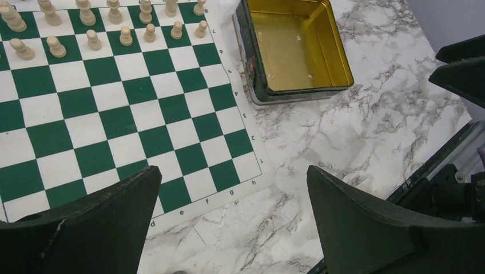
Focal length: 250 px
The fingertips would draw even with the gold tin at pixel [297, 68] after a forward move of 298 millimeters.
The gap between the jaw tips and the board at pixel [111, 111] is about 240 millimeters.
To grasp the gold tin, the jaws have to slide right.
